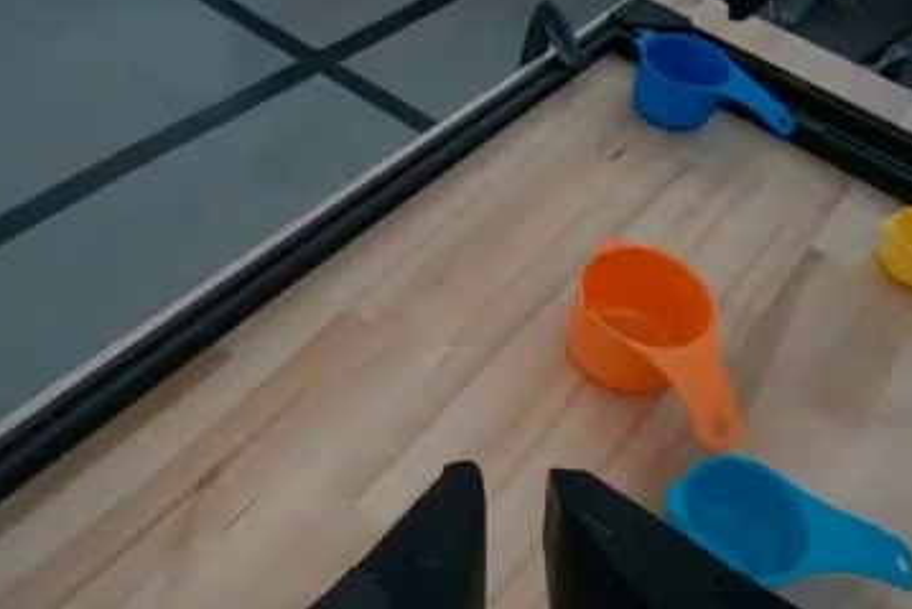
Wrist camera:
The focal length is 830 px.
<question>Relative to the orange cup near (666, 355), is the gripper on the right or the left in this photo?</question>
<answer>left</answer>
<question>Direction in the image for moving the light blue cup near (780, 536) to the orange cup near (666, 355)? Answer up or down.</question>
<answer>up</answer>
<question>Which way do you shift the gripper sideways to widen the gap between it and the light blue cup near (780, 536)?</question>
<answer>left</answer>
